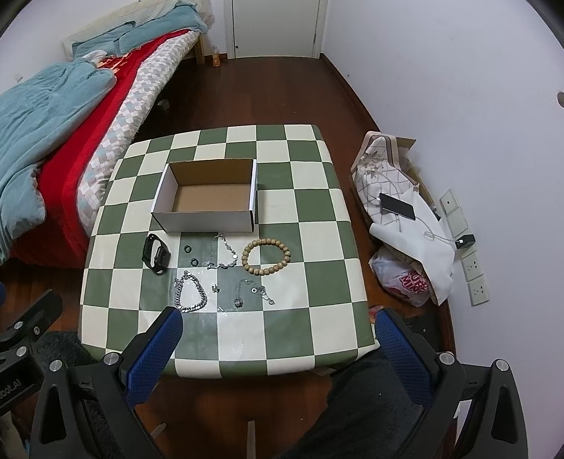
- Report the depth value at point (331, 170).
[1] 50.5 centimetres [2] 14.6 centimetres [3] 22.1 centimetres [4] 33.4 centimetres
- [1]
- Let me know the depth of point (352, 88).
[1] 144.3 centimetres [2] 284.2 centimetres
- [1]
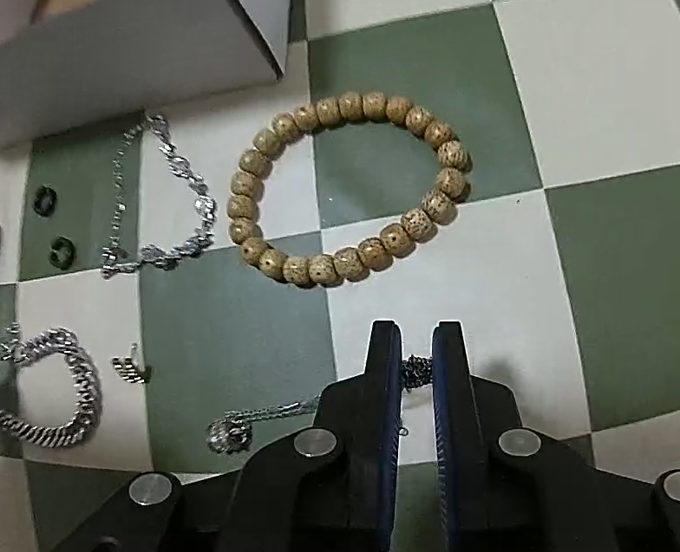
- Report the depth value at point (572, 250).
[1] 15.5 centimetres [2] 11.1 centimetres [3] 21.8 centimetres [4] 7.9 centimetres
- [1]
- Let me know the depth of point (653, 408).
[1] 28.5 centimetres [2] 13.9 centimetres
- [2]
